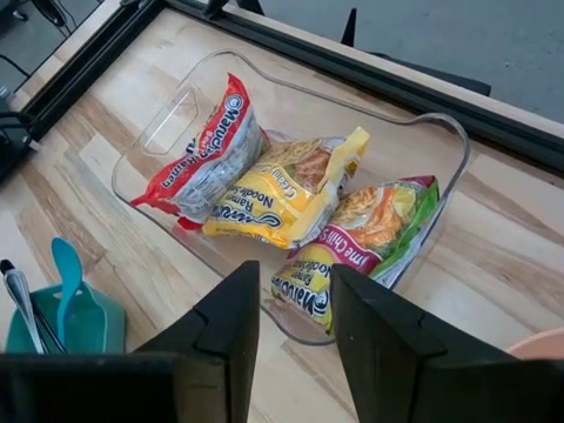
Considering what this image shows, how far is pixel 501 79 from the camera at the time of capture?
131.8 cm

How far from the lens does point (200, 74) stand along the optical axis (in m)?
0.521

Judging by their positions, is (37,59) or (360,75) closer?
(360,75)

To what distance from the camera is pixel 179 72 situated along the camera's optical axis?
54.2 cm

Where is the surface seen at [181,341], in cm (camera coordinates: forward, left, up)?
(6.1, 1.6, -2.1)

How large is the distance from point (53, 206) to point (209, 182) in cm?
31.8

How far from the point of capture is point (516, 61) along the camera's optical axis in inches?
52.21

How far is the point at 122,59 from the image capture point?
0.612m

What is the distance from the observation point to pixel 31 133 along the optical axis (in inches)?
23.00

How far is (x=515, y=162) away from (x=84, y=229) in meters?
0.473

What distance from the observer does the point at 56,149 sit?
1.861 ft

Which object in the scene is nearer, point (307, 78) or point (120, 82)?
point (307, 78)

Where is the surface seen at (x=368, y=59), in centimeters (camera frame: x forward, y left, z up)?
(41.6, -9.3, 16.4)

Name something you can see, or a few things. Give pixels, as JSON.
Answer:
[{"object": "clear tub", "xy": [158, 118]}]

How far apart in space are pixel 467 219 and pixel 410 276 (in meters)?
0.067

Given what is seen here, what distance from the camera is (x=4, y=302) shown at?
1.524 feet

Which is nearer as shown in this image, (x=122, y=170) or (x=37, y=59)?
(x=122, y=170)

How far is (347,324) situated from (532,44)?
63.52 inches
